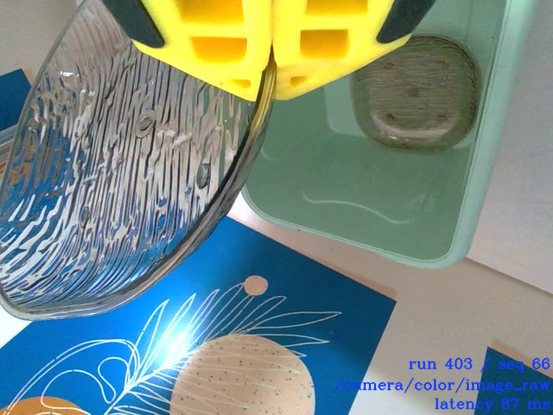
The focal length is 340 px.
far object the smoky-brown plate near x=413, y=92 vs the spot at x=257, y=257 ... The spot at x=257, y=257.
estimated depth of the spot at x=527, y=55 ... 33.7 centimeters.
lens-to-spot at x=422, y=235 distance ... 34.3 centimeters.
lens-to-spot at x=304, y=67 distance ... 7.3 centimeters.
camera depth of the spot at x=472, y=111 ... 37.8 centimeters.
